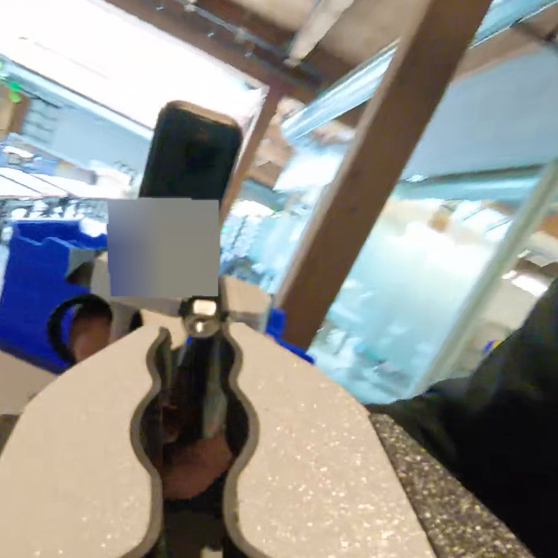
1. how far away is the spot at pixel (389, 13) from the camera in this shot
It's roughly 4765 millimeters from the lens.
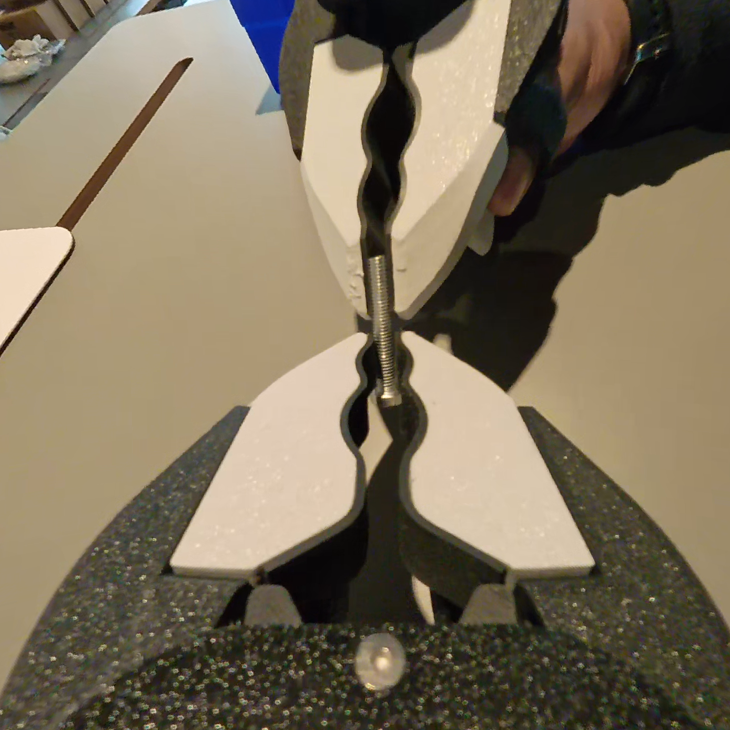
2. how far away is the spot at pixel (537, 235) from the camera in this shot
It's roughly 220 millimeters from the lens.
